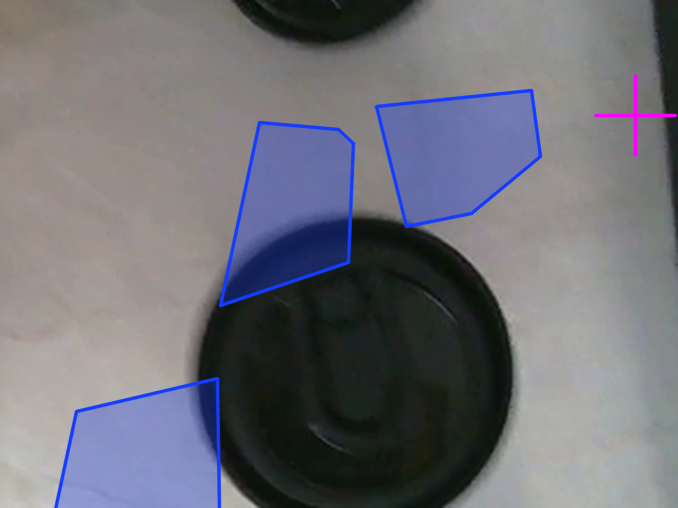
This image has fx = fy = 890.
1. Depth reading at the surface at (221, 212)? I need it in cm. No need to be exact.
36
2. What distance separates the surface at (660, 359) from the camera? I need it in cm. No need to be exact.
36
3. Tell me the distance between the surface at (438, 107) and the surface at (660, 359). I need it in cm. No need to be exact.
13
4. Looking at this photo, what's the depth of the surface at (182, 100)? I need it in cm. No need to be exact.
36
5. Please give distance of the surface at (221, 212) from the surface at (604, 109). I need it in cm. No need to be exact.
16
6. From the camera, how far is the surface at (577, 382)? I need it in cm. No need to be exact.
36
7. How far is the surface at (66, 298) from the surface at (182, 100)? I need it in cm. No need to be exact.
9
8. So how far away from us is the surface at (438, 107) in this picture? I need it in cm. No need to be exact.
37
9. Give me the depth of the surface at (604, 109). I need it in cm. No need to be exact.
37
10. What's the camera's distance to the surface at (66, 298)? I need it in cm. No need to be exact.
35
